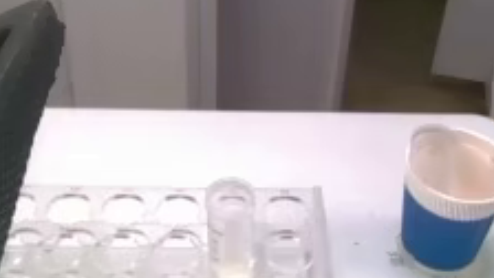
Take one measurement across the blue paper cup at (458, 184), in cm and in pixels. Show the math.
Actual size ≈ 10.1 cm
Endpoints: (452, 269), (462, 130)
Size in pixels = sqrt((462 - 452)^2 + (269 - 130)^2) = 139 px
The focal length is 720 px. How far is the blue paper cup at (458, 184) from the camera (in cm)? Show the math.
Distance from the camera = focal length * actual size / size in pixels = 720 * 10.1 / 139 = 52.3 cm
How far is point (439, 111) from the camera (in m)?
1.80
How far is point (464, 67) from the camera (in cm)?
183.3
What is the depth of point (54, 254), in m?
0.46
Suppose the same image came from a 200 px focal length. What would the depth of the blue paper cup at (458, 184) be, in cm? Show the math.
Distance from the camera = focal length * actual size / size in pixels = 200 * 10.1 / 139 = 14.5 cm
